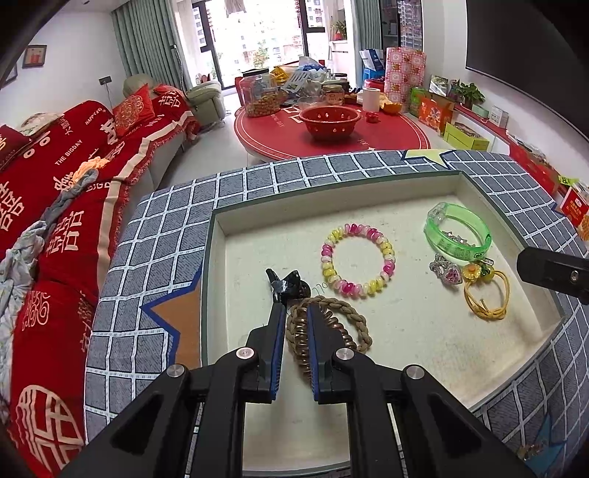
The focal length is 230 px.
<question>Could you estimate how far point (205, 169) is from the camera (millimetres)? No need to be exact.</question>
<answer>1471 mm</answer>
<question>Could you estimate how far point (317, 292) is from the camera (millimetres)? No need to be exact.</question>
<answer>173 mm</answer>
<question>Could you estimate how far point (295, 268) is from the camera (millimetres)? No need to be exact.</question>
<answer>189 mm</answer>
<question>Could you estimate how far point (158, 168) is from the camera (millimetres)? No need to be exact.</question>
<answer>1145 mm</answer>
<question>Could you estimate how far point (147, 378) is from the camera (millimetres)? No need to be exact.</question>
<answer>138 mm</answer>
